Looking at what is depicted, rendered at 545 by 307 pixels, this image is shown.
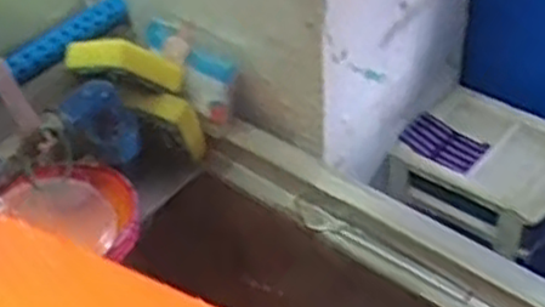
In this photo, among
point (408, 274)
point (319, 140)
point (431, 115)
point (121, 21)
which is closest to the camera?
point (408, 274)

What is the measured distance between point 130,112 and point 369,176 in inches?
9.80

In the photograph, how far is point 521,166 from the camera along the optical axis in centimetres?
84.2

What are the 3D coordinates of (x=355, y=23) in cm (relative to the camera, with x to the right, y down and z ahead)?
(6.9, -10.8, 70.9)

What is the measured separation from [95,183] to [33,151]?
11.4 centimetres

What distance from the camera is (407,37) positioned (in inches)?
30.95

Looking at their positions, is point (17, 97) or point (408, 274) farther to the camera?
point (408, 274)

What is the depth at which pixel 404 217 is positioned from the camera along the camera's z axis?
67.8 cm

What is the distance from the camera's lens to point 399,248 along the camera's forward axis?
67.3cm

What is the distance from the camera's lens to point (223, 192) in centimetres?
76.2

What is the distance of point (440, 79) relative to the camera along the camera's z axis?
2.968ft

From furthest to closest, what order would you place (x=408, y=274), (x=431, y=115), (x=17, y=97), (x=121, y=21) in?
1. (x=431, y=115)
2. (x=121, y=21)
3. (x=408, y=274)
4. (x=17, y=97)

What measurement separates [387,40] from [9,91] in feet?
1.12

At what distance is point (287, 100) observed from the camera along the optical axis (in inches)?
29.40

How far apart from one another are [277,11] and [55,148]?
21.0 centimetres

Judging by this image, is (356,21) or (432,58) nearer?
(356,21)

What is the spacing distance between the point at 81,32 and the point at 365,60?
0.27 metres

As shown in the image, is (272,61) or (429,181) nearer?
(272,61)

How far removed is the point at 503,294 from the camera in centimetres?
62.7

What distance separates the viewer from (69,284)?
34.8cm

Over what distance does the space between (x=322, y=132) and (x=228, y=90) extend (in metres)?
0.09

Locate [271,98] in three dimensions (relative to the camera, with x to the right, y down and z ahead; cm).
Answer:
(-0.1, -4.9, 75.8)

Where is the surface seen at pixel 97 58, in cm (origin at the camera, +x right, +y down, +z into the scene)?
(-15.0, -8.1, 72.0)
